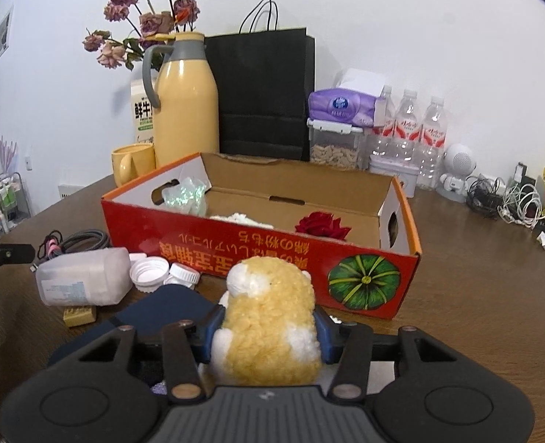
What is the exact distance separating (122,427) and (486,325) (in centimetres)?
30.7

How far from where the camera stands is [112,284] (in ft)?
0.643

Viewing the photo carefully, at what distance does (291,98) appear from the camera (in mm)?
525

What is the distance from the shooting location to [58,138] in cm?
95.1

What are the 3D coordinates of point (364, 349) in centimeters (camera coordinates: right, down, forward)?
(2.8, 3.8, 7.3)

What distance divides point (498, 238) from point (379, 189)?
0.865 ft

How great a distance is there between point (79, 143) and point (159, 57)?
0.651 meters

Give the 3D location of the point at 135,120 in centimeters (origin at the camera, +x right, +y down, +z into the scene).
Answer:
(-32.7, -25.0, 57.3)

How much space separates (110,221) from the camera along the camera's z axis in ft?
0.907

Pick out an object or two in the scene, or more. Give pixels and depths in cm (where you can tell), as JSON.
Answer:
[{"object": "open red cardboard box", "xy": [260, 249], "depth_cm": 22.4}, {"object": "dark blue pouch", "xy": [164, 308], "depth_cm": 18.6}, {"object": "black paper bag", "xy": [264, 95], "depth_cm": 54.6}, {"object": "crumpled clear wrapper", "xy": [184, 198]}]

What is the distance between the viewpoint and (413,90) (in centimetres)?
51.5

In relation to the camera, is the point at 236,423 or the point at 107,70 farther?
the point at 107,70

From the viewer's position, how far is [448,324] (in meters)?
0.209

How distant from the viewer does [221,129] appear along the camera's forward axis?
24.06 inches

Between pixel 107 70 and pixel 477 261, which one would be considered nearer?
pixel 477 261

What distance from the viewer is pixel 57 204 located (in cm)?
44.9

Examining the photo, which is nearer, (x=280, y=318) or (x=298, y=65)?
(x=280, y=318)

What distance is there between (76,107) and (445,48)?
4.169 ft
